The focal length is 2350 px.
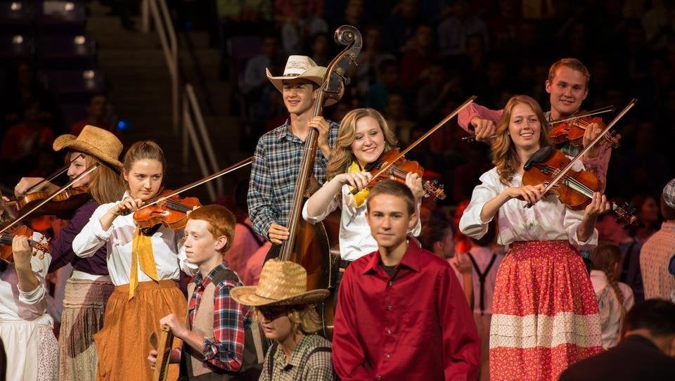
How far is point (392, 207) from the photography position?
9.66 metres

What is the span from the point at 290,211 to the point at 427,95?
11.8 m

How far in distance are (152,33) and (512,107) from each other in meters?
16.3

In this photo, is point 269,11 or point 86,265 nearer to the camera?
point 86,265

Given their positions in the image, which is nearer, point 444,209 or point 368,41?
point 444,209

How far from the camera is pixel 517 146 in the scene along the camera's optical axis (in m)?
11.4

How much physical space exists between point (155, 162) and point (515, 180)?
217 centimetres

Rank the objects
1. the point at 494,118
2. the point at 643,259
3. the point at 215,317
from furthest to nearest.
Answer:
the point at 643,259
the point at 494,118
the point at 215,317

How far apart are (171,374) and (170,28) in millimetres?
12691

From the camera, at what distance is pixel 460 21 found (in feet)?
84.6

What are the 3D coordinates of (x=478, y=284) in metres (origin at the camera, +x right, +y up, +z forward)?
(0.97, -0.65, 16.20)

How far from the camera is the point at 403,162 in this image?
11.0m

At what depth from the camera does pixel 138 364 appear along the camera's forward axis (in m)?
12.3

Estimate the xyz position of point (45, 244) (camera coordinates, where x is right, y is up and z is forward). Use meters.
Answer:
(-1.52, -0.28, 12.22)

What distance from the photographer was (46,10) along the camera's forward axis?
26047mm

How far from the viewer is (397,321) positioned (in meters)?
9.66

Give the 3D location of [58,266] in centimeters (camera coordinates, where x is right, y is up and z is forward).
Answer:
(-156, -42, 1309)

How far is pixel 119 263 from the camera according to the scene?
12.6m

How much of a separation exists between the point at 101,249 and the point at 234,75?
481 inches

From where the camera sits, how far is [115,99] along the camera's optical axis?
83.5 feet

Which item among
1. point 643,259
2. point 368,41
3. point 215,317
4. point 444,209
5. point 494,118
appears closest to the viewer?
point 215,317

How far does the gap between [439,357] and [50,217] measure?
337 inches

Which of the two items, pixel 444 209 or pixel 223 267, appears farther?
pixel 444 209
